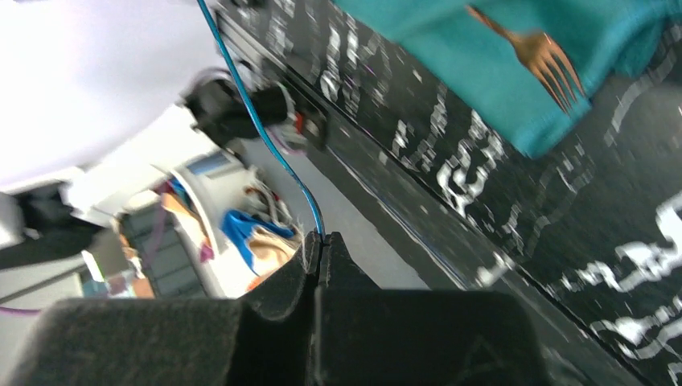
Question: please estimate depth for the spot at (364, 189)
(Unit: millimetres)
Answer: 463

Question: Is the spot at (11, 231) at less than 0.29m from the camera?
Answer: No

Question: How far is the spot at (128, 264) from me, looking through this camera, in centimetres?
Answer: 101.8

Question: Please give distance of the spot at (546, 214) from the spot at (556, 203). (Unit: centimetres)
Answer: 1.3

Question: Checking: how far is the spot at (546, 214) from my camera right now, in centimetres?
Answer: 26.0

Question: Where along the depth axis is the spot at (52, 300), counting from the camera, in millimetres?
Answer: 2683

